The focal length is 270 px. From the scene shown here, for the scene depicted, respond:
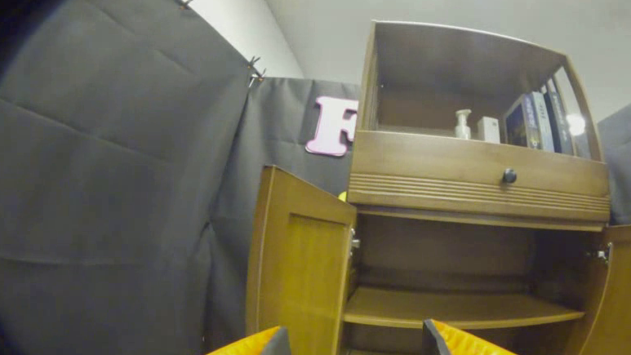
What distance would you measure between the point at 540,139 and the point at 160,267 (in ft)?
3.97

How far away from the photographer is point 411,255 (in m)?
0.70

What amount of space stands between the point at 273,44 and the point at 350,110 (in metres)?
1.34

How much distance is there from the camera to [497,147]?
1.330 ft

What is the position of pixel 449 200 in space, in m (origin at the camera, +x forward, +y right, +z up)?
(0.402, 0.228, -0.041)

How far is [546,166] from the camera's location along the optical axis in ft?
1.19

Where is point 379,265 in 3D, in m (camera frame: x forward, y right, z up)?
(0.709, 0.186, -0.294)

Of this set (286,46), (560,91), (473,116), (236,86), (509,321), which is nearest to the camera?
(509,321)

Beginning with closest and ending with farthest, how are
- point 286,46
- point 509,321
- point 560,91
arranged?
point 509,321 → point 560,91 → point 286,46

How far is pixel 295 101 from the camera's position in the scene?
1.23 m

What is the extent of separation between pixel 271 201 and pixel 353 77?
2.76 metres

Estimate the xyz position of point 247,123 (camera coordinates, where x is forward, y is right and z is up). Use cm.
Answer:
(117.3, -32.1, 28.8)

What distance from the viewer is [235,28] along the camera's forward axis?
1441mm

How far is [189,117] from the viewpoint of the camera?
2.961 ft

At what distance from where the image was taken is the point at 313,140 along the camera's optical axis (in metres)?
1.15

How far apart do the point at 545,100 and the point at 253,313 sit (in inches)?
34.47

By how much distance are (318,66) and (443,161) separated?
8.193 feet

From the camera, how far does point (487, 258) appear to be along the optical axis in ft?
2.09

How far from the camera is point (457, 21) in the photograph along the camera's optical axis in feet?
4.97

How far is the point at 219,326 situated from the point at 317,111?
1.16m

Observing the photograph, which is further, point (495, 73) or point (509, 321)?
point (495, 73)

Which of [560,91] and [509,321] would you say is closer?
[509,321]

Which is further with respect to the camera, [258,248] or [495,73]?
[495,73]
